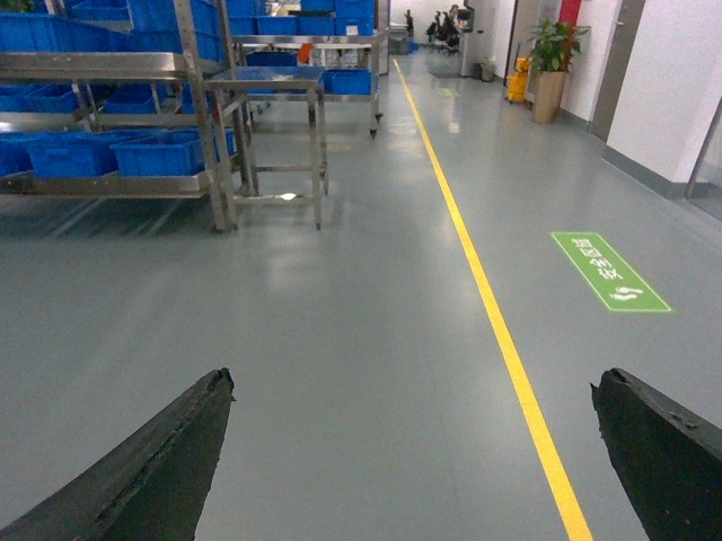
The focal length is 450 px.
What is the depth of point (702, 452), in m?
0.074
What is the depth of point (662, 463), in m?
0.080
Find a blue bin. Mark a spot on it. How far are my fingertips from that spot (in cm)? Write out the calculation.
Where the fingertips would meet: at (408, 382), depth ≈ 10.1 cm
Blue bin: at (172, 152), depth ≈ 216.1 cm
Ahead = object depth - fingertip depth = 216.1 - 10.1 = 206.0 cm
Right of the fingertips ≈ -94.7 cm
Down from the fingertips ≈ -63.6 cm
Distance = sqrt(ahead^2 + right^2 + down^2) = sqrt(206.0^2 + (-94.7)^2 + (-63.6)^2) = 235.5 cm
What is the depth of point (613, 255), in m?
2.306
